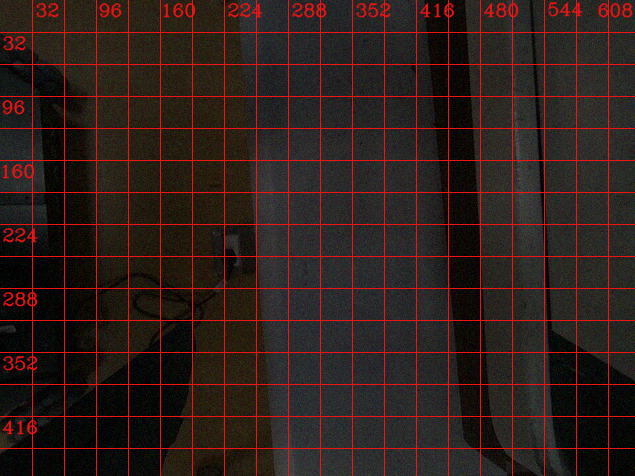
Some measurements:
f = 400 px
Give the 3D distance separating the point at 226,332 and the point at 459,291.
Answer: 30.2 in
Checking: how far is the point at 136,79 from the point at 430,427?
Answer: 37.4 in
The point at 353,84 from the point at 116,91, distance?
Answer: 33.0 in
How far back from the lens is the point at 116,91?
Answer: 35.2 in
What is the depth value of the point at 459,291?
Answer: 10.3 in
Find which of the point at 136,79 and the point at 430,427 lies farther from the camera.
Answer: The point at 136,79
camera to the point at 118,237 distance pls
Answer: 35.0 in
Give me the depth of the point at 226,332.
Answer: 37.0 in
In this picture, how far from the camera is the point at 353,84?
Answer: 10.0 in
